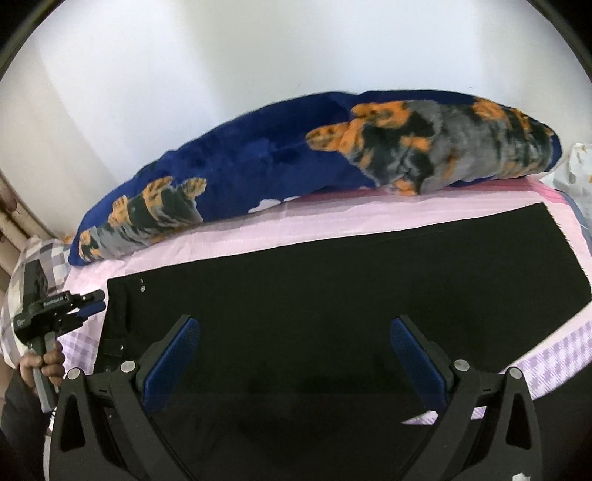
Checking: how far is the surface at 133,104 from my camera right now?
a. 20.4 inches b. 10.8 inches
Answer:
b
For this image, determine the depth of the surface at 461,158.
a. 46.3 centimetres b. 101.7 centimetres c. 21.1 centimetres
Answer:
c
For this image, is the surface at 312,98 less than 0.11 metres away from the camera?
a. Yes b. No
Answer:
b
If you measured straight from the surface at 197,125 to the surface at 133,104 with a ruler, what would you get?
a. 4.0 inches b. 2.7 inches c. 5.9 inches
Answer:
c
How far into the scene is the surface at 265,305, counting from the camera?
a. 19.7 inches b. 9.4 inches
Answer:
b
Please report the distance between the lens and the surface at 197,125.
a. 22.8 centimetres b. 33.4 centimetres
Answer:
b
